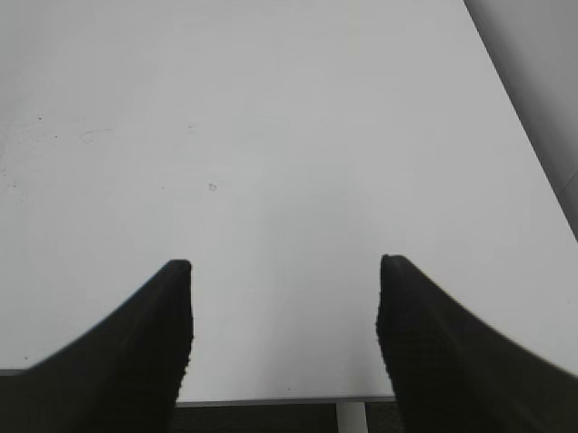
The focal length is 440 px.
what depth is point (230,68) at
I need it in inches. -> Its depth is about 19.7 inches.
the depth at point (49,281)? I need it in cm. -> The camera is 35.2 centimeters from point (49,281).
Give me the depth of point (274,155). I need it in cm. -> 42.7 centimeters, roughly.
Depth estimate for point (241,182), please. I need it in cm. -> Close to 40.8 centimeters.
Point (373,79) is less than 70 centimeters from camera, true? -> yes
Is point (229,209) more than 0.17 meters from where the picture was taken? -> yes
